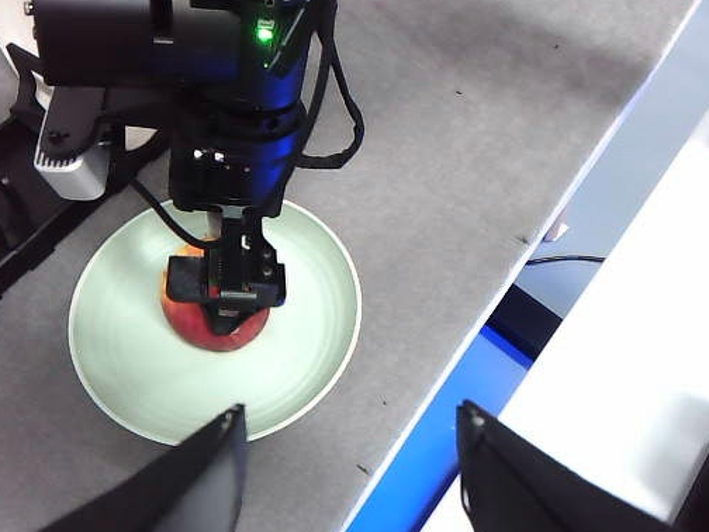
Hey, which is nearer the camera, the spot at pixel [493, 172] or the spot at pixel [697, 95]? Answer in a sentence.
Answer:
The closer one is the spot at pixel [493, 172].
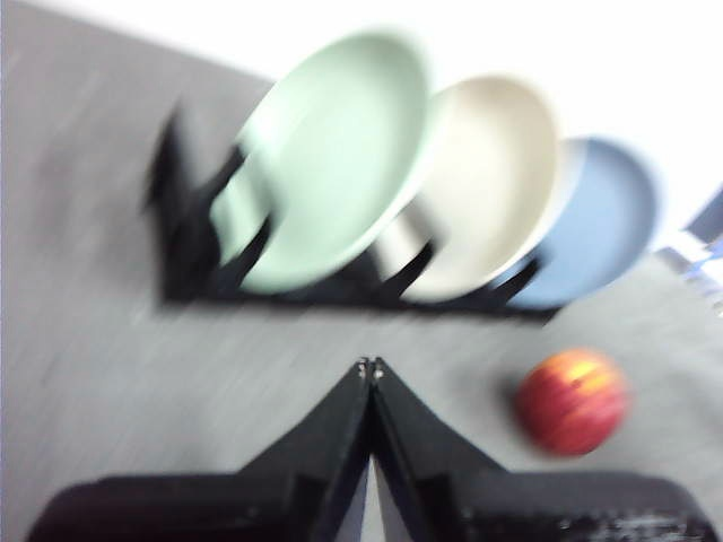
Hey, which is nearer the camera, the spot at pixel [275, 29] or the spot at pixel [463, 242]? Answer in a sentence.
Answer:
The closer one is the spot at pixel [463, 242].
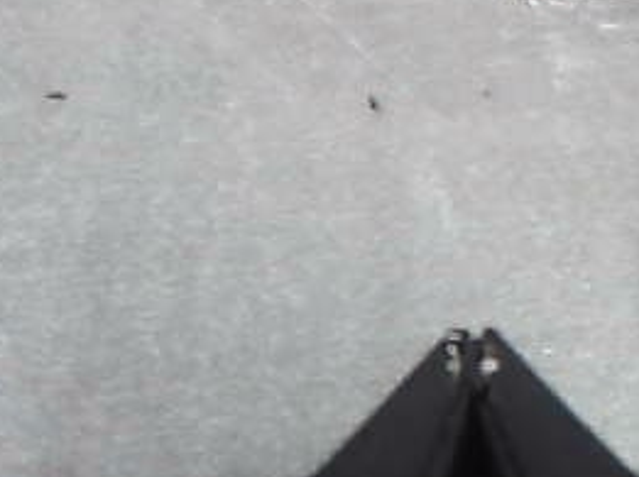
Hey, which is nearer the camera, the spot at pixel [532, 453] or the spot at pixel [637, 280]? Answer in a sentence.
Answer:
The closer one is the spot at pixel [532, 453].
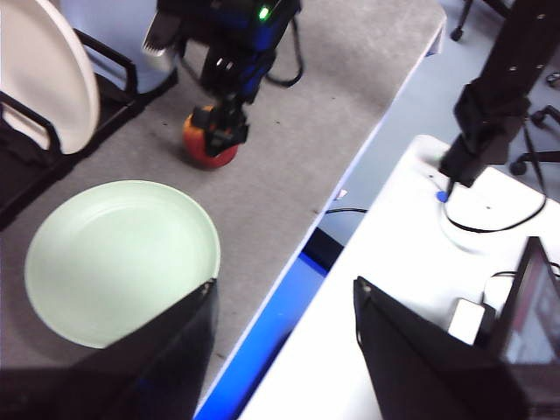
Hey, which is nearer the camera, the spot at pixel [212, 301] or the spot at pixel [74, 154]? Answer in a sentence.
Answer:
The closer one is the spot at pixel [212, 301].
